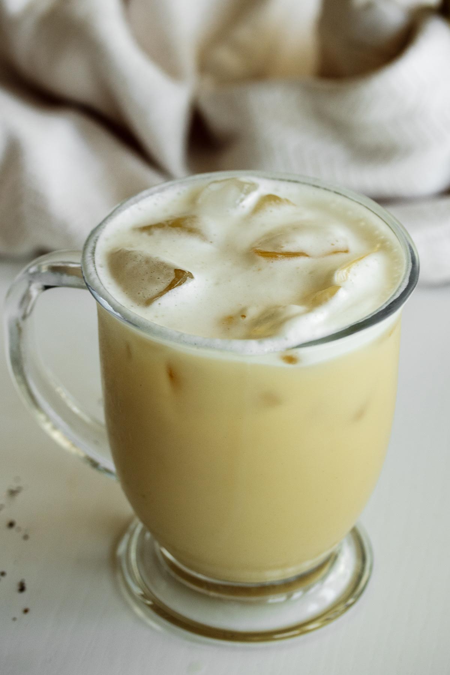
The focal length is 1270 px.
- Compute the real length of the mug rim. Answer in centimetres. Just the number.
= 8.5
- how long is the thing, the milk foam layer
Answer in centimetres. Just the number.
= 8.3
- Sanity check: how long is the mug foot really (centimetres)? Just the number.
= 7.1
